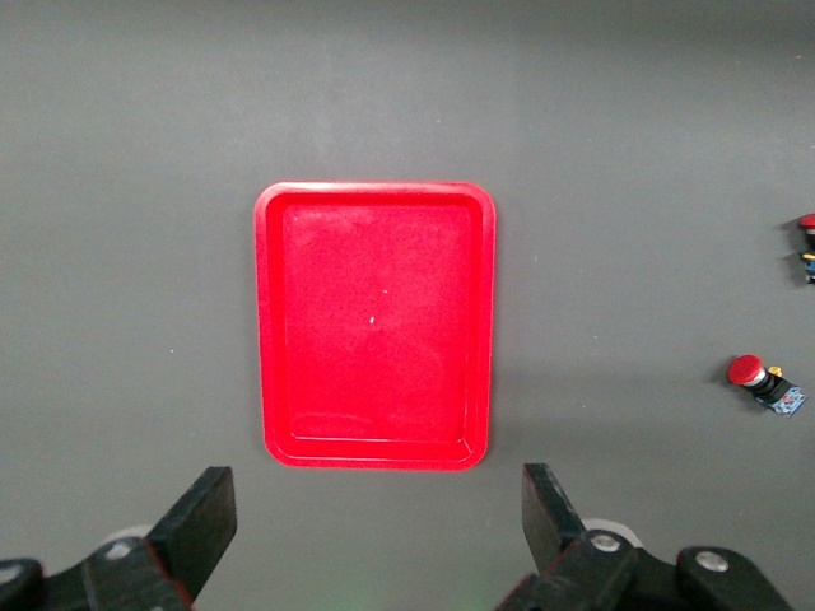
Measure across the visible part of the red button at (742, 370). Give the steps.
Real span ≈ 3.9 cm
Endpoints: (731, 382), (757, 357)
Span in pixels = √((757 - 731)² + (382 - 357)²) = 36 px
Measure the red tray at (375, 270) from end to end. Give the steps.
Real span ≈ 32.9 cm
Endpoints: (375, 183), (375, 467)
Span in pixels = 467 - 183 = 284 px
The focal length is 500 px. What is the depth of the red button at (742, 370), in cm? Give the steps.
Depth = focal length · real span / span in pixels = 500 · 3.9 / 36 = 54.2 cm
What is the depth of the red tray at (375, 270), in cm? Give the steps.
Depth = focal length · real span / span in pixels = 500 · 32.9 / 284 = 57.9 cm
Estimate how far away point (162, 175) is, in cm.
56.3
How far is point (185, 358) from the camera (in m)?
0.600
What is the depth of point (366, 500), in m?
0.623
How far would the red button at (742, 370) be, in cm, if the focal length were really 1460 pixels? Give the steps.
Depth = focal length · real span / span in pixels = 1460 · 3.9 / 36 = 158.2 cm
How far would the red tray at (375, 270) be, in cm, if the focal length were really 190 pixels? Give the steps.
Depth = focal length · real span / span in pixels = 190 · 32.9 / 284 = 22.0 cm
